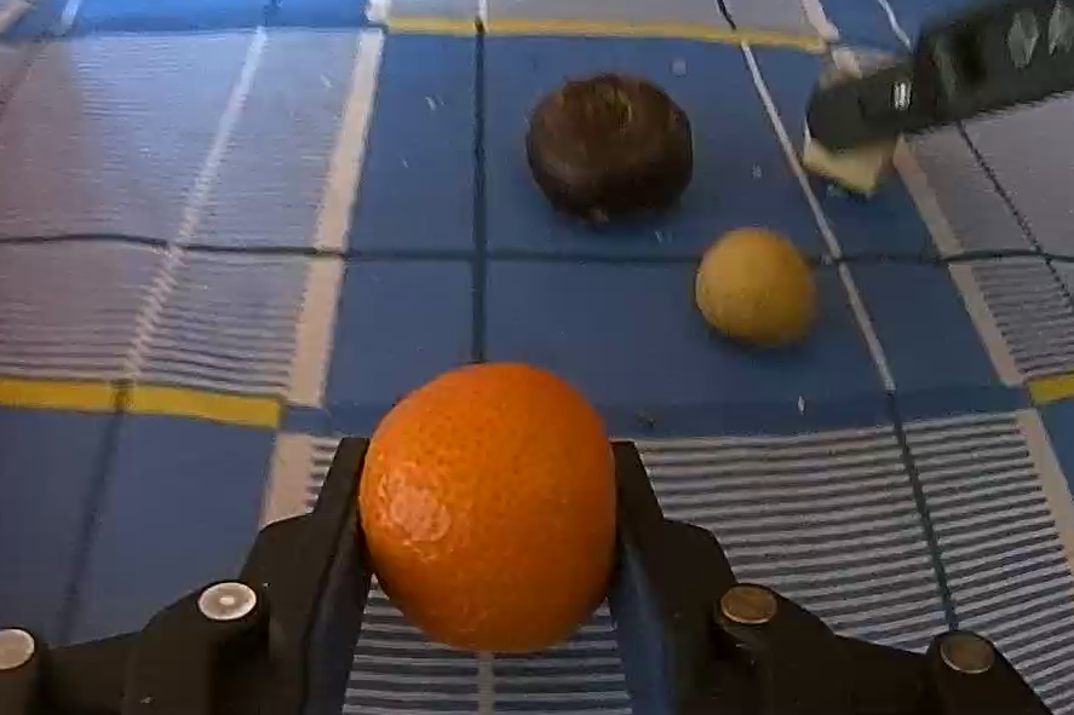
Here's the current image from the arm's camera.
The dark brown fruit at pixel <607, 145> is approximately 0.042 metres in width.
